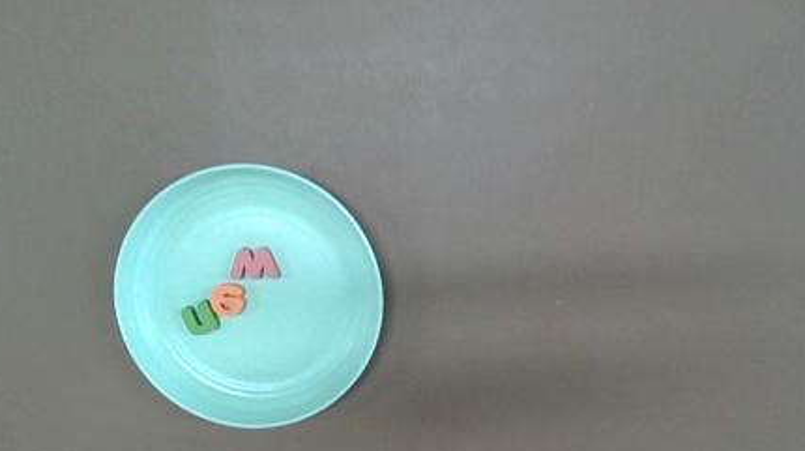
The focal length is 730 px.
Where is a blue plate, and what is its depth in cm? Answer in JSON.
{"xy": [249, 292], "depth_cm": 55.1}
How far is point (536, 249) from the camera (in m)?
0.547
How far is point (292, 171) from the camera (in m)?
0.539
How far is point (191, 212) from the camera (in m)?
0.540
